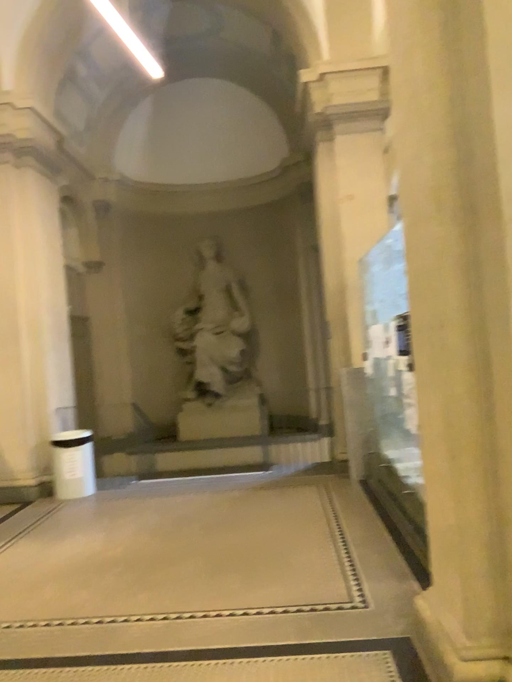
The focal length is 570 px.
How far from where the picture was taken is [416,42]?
8.01 feet

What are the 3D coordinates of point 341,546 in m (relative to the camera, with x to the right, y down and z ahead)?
(0.65, 1.60, 4.28)

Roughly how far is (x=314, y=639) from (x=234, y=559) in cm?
127

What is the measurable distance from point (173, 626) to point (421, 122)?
2.97 meters

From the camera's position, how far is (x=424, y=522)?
258cm

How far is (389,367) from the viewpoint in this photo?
4.11 metres

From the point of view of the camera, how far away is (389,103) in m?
2.66

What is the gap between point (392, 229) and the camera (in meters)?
2.83

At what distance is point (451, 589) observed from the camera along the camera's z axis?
95.9 inches

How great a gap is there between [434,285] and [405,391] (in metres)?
1.64

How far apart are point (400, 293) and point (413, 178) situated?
2.03 ft

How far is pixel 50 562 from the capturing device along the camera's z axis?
4.40 meters

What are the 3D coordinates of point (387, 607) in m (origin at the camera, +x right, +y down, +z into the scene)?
(0.76, 1.58, 3.29)

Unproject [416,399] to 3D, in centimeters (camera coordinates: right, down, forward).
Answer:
(71, 29, 249)

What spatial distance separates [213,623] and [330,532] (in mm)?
1574

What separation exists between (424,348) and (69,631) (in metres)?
2.59

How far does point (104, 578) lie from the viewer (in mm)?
4016

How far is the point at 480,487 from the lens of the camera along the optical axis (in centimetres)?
237
